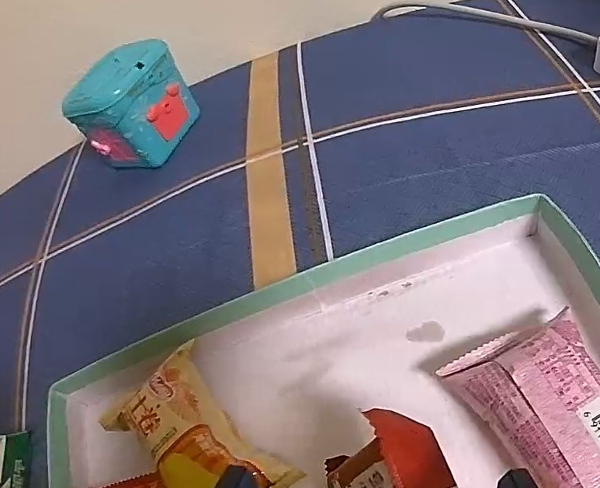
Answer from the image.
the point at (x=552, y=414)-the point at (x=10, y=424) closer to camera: point at (x=552, y=414)
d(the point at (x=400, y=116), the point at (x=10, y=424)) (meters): 0.341
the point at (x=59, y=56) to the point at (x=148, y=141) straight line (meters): 0.160
